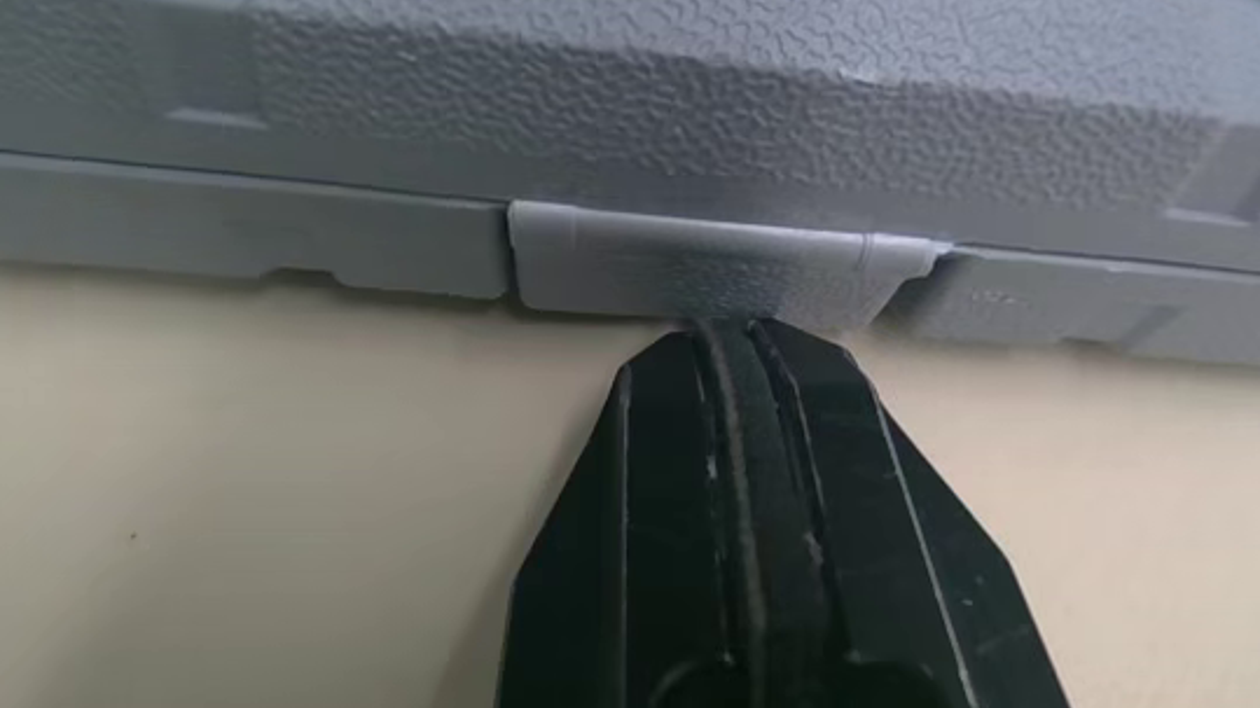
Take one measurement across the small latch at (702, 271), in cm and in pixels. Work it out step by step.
Physical size ~ 3.6 cm
Edges: (513, 254), (899, 289)
Size in the image = sqrt((899 - 513)**2 + (289 - 254)**2) = 388 px
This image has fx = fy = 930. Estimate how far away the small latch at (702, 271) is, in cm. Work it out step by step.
Depth = focal length * physical size / size in the image = 930 * 3.6 / 388 = 8.6 cm
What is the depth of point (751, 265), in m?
0.083
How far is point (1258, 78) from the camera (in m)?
0.075
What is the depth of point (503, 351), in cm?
10.2
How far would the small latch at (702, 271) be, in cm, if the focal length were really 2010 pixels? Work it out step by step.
Depth = focal length * physical size / size in the image = 2010 * 3.6 / 388 = 18.6 cm
